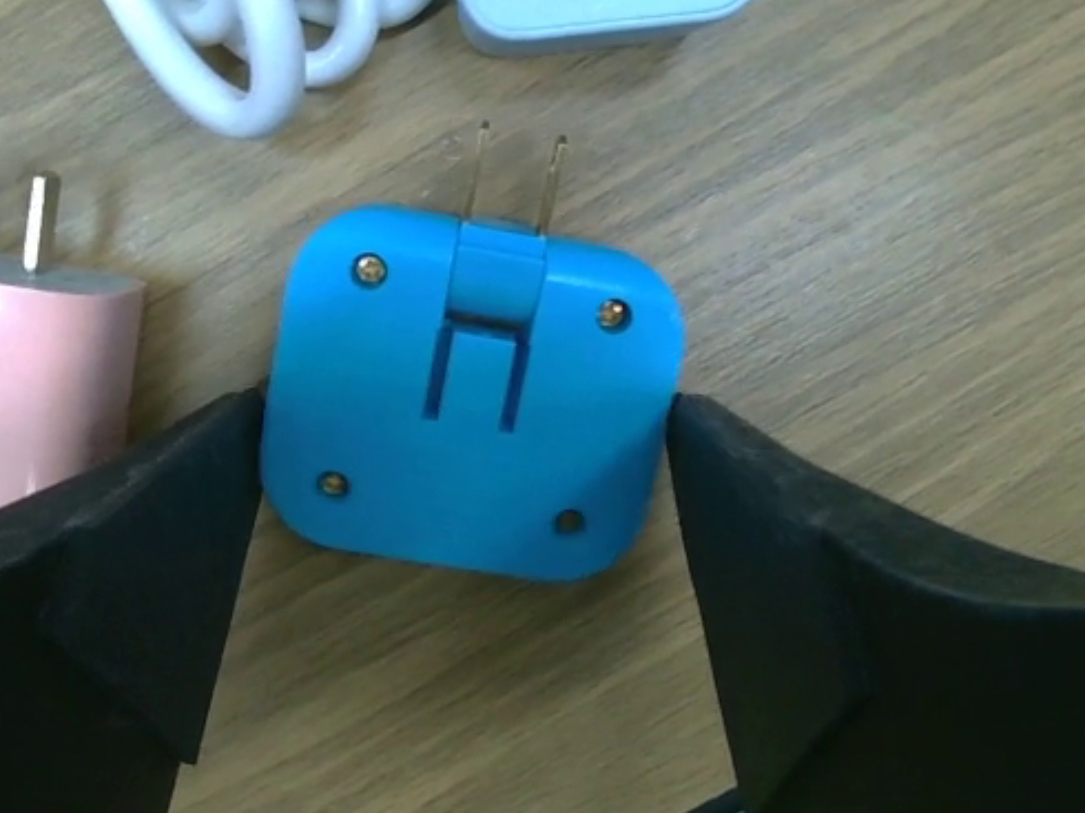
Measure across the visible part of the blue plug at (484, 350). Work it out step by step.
Physical size ≈ 6.2 cm
Opposite edges: (282, 318), (675, 381)
Size in the image = √((675 - 282)² + (381 - 318)²) = 398 px
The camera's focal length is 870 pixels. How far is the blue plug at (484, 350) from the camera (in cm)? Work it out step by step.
Depth = focal length · physical size / size in the image = 870 · 6.2 / 398 = 13.6 cm
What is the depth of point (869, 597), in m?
0.073
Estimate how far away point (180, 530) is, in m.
0.111
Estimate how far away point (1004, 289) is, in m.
0.161
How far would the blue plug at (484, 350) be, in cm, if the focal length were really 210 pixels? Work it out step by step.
Depth = focal length · physical size / size in the image = 210 · 6.2 / 398 = 3.3 cm
